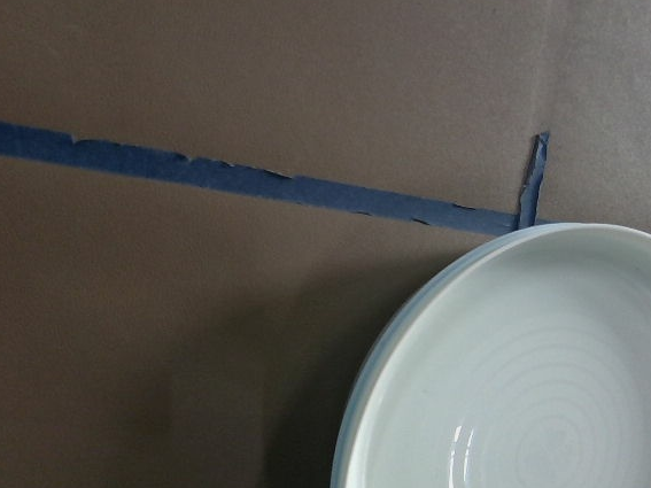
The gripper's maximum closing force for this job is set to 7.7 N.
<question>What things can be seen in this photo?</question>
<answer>A pale round dish and strips of blue tape on a brown surface.</answer>
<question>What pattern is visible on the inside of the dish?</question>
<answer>Faint concentric rings</answer>
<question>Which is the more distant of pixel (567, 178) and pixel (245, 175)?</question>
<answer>pixel (567, 178)</answer>
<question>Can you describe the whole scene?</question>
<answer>A shiny, pale round dish sits at the lower right, partly cut off by the edge of the photo. A long strip of worn blue tape runs across the brown surface towards it, with a short strip meeting it near the rim. A soft shadow falls on the surface to the left of the dish.</answer>
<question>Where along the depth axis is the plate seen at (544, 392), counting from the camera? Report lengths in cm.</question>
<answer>20.8</answer>
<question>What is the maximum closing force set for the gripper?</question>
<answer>7.7 N</answer>
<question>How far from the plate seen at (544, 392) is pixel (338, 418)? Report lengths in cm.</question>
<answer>8.2</answer>
